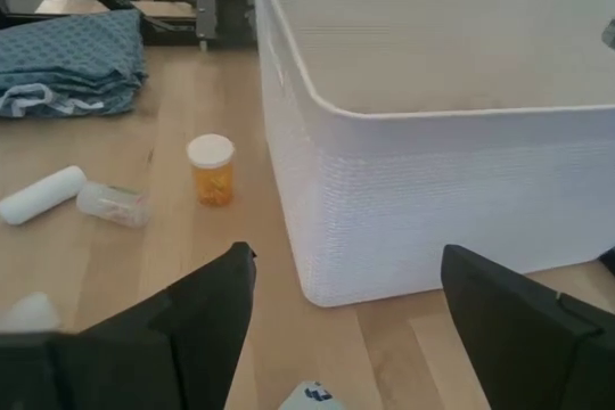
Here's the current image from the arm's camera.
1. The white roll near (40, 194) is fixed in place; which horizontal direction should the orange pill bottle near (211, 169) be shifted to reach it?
Left
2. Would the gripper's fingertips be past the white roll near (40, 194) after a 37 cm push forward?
Yes
